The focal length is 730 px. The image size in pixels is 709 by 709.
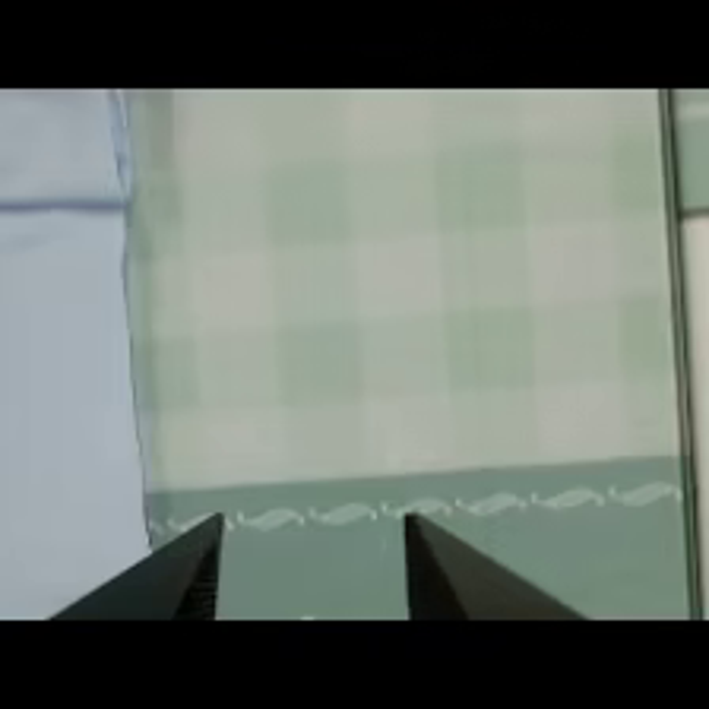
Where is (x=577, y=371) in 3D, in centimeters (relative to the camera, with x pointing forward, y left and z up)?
(34.2, -12.7, 1.1)

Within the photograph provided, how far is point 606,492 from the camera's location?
34.7 centimetres

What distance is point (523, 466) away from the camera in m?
0.349

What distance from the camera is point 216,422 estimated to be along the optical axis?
1.173 feet

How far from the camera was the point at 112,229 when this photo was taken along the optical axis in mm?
352

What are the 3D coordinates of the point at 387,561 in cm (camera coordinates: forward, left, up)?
(35.9, -4.0, -8.3)

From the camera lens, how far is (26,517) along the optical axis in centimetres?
37.1

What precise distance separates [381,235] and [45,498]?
21.3cm

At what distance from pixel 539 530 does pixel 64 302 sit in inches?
10.12

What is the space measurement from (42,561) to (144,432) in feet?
0.287

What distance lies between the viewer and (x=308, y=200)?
343 millimetres

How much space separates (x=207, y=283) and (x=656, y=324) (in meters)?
0.212

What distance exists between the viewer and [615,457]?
1.133ft

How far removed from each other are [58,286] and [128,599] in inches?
9.96

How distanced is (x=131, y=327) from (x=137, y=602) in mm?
237

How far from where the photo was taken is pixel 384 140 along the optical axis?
0.337 metres

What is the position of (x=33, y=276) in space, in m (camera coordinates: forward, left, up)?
(0.357, 0.135, 0.058)

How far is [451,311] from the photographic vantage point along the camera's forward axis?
343 millimetres
